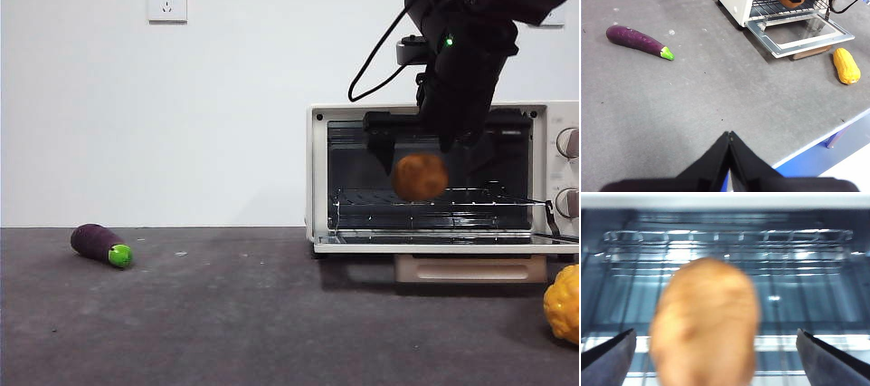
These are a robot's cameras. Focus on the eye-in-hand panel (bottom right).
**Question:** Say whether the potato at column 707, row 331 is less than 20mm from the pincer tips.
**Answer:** yes

